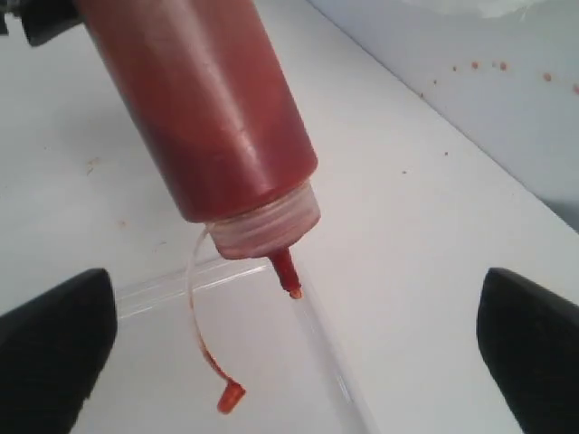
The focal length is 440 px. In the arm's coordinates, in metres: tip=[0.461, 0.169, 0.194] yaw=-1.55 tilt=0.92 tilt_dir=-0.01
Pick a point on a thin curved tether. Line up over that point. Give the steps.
Thin curved tether: pixel (192, 308)
Where the gripper would land: (271, 416)
Offset right in the picture ≈ -0.061 m
Offset up in the picture ≈ 0.071 m
Picture right, in the arm's axes = (cos(yaw), sin(yaw)) = (cos(-1.55), sin(-1.55)) = (0.021, -1.000)
Picture up, in the arm's axes = (-sin(yaw), cos(yaw)) = (1.000, 0.021)
Move = offset right × picture right + offset up × picture up = -0.061 × (0.021, -1.000) + 0.071 × (1.000, 0.021) = (0.070, 0.062) m
New position = tip + move = (0.461, 0.169) + (0.070, 0.062) = (0.531, 0.231) m
Distance to move = √(0.070² + 0.062²) = 0.094 m
Already lined up (within 0.02 m)? 0.094 ≥ 0.02, so no
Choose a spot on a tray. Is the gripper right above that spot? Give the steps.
Tray: pixel (272, 371)
Where the gripper would land: (271, 416)
Offset right in the picture ≈ 0.001 m
Offset up in the picture ≈ 0.028 m
Picture right, in the arm's axes = (cos(yaw), sin(yaw)) = (cos(-1.55), sin(-1.55)) = (0.021, -1.000)
Picture up, in the arm's axes = (-sin(yaw), cos(yaw)) = (1.000, 0.021)
Move = offset right × picture right + offset up × picture up = 0.001 × (0.021, -1.000) + 0.028 × (1.000, 0.021) = (0.028, 0.000) m
New position = tip + move = (0.461, 0.169) + (0.028, 0.000) = (0.489, 0.169) m
Distance to move = √(0.028² + 0.000²) = 0.028 m
Lined up (within 0.02 m)? 0.028 ≥ 0.02, so no
